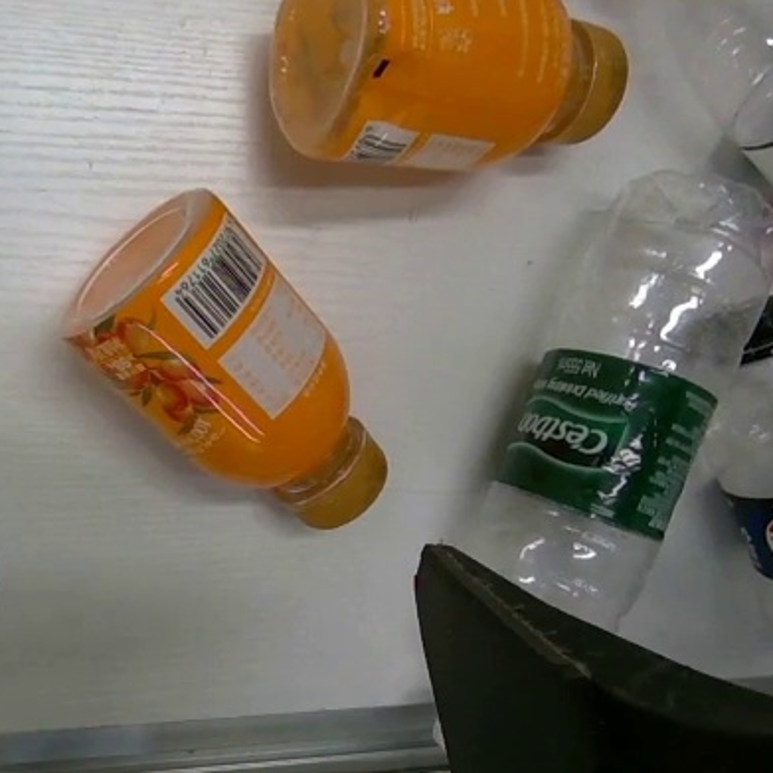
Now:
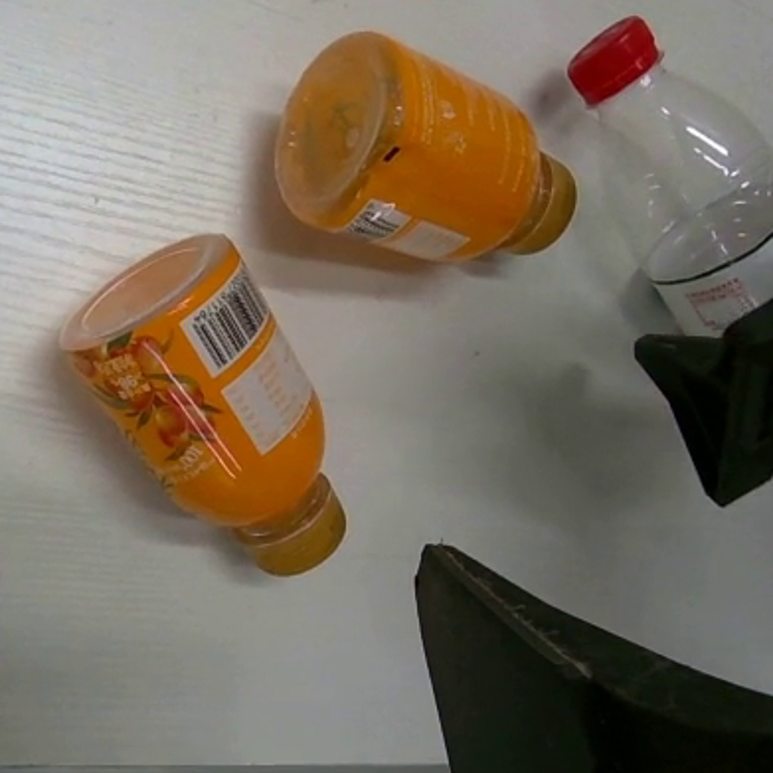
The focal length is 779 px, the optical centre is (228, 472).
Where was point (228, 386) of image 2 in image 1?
[224, 355]
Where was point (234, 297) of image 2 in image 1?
[218, 261]
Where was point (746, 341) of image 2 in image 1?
moved
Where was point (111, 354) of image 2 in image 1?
[99, 339]
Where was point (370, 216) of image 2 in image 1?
[372, 139]
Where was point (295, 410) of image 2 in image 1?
[305, 366]
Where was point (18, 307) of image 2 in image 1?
[27, 288]
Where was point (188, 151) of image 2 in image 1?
[180, 93]
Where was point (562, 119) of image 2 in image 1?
out of view
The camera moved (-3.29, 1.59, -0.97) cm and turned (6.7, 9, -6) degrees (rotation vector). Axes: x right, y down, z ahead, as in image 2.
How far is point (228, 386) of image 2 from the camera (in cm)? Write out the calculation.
Match in image 1: (224, 355)
Lens distortion: small
Corrected for the turn = (224, 355) rotated by (-6.7, -9, 6) degrees = (109, 440)
Shift in x = 109 − 228 = -119 px
Pixels from centre = 109 − 228 = -119 px
Depth = (focal length × move right − pixels from centre × move ahead) ÷ shift = (779 × (-3.29) − (-119) × (-0.97)) ÷ (-119) = (-2562.91 − 115.43) ÷ (-119) = -2678.34 ÷ (-119) = 22.5 cm
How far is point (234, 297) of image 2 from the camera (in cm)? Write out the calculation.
Match in image 1: (218, 261)
Lens distortion: small
Corrected for the turn = (218, 261) rotated by (-6.7, -9, 6) degrees = (113, 348)
Shift in x = 113 − 234 = -121 px
Pixels from centre = 113 − 228 = -115 px
Depth = (focal length × move right − pixels from centre × move ahead) ÷ shift = (779 × (-3.29) − (-115) × (-0.97)) ÷ (-121) = (-2562.91 − 111.55) ÷ (-121) = -2674.46 ÷ (-121) = 22.1 cm
